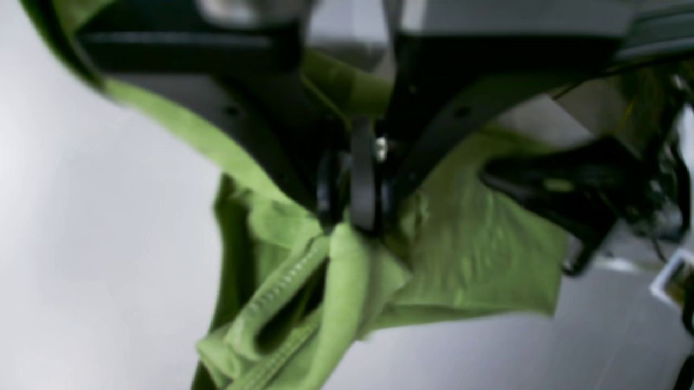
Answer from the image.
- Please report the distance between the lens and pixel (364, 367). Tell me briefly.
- Somewhere near 26.2 centimeters.
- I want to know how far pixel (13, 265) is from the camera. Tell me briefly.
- Close to 19.1 centimeters.
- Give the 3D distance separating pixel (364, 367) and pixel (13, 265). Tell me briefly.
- Roughly 27.3 centimeters in a straight line.
